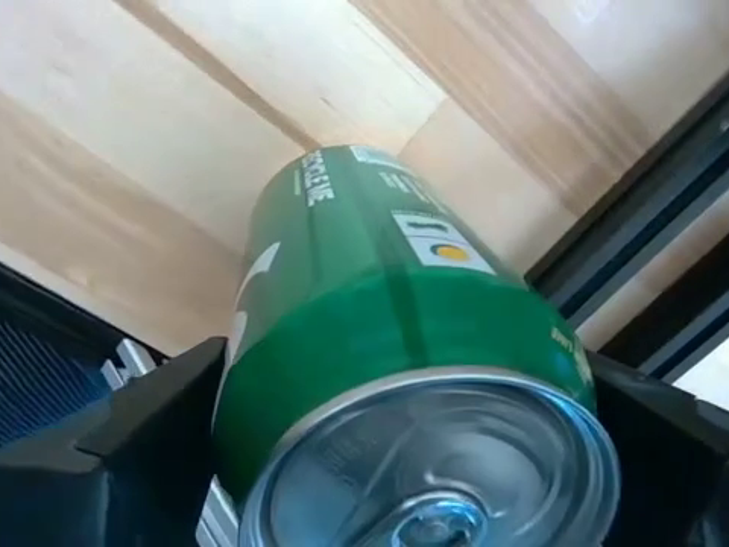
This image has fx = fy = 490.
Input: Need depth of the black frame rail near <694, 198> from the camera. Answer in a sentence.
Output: In this image, the depth of the black frame rail near <694, 198> is roughly 175 millimetres.
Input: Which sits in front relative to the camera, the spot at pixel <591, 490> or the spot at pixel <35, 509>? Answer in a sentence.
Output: Comparing the spot at pixel <591, 490> and the spot at pixel <35, 509>, the smaller distance from the camera belongs to the spot at pixel <35, 509>.
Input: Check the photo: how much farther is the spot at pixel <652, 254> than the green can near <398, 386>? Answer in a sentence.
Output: How much farther the spot at pixel <652, 254> is than the green can near <398, 386> from the camera: 119 millimetres.
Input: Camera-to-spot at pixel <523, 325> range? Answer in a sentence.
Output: The z-distance from the camera to the spot at pixel <523, 325> is 72 millimetres.
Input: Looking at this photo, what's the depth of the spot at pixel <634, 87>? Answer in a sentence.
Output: From the lens, the spot at pixel <634, 87> is about 173 millimetres away.
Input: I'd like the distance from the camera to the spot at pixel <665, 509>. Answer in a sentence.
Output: The camera depth at the spot at pixel <665, 509> is 74 millimetres.
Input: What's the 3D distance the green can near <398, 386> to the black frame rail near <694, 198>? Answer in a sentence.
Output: Measured in 3D, the distance from the green can near <398, 386> to the black frame rail near <694, 198> is 161 millimetres.
